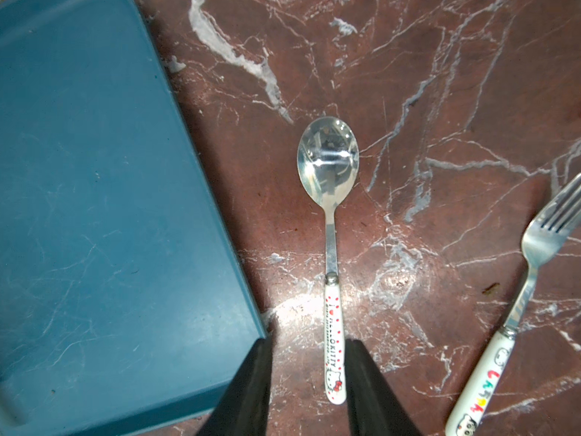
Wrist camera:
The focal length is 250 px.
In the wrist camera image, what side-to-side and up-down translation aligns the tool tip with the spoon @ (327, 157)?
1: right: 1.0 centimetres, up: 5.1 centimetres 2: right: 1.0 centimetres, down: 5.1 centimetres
1: right: 1.0 centimetres, up: 5.1 centimetres
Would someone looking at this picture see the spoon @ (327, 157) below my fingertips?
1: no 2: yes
1: no
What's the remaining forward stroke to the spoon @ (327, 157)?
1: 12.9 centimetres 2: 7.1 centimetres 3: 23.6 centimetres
2: 7.1 centimetres
